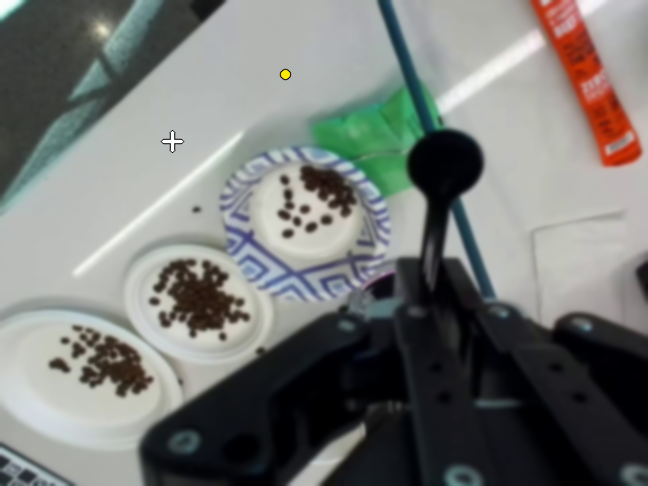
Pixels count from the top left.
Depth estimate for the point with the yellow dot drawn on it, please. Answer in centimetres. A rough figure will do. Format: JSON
{"value_cm": 39}
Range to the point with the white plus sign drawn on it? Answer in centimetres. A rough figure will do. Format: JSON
{"value_cm": 43}
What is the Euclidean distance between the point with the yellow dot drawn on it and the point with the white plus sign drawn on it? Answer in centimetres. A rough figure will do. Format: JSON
{"value_cm": 11}
